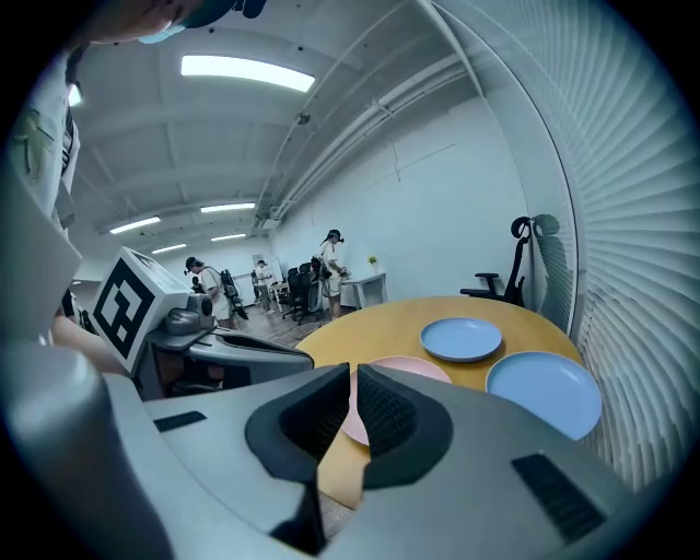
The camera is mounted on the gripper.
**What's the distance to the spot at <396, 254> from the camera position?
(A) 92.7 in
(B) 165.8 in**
(A) 92.7 in

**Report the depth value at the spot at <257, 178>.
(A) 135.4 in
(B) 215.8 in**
(A) 135.4 in

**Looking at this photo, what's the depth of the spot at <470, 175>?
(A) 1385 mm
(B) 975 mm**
(A) 1385 mm

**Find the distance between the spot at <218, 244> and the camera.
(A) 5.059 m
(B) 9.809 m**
(A) 5.059 m

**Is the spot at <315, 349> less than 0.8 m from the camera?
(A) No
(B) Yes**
(B) Yes

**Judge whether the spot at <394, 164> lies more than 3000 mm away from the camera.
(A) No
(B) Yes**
(A) No

